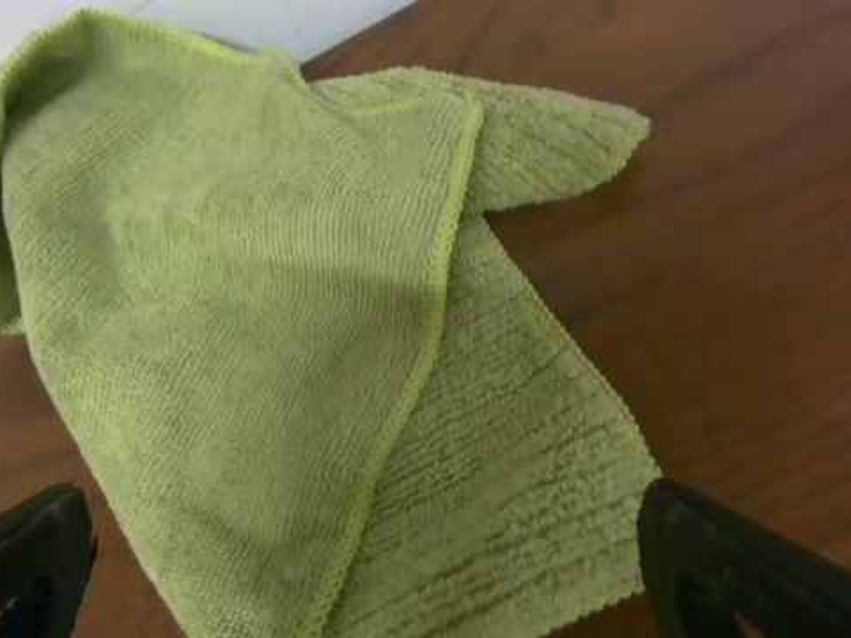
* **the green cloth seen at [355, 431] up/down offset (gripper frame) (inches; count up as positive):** -1
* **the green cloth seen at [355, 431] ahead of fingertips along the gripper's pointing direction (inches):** 2
